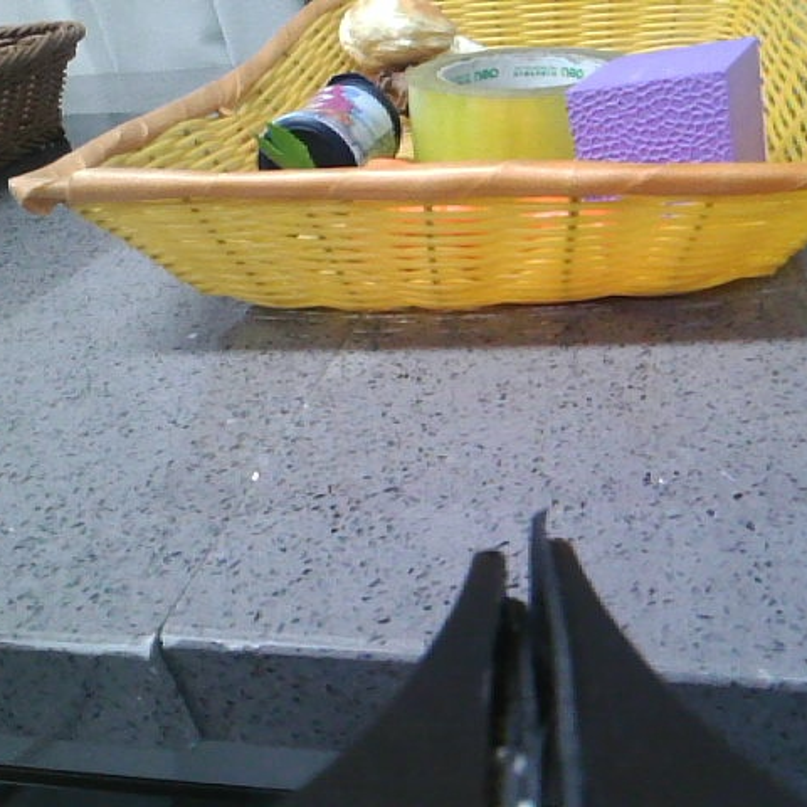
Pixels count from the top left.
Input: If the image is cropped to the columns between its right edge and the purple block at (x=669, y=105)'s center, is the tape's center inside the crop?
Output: no
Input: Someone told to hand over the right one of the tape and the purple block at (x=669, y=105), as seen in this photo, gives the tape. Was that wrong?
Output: yes
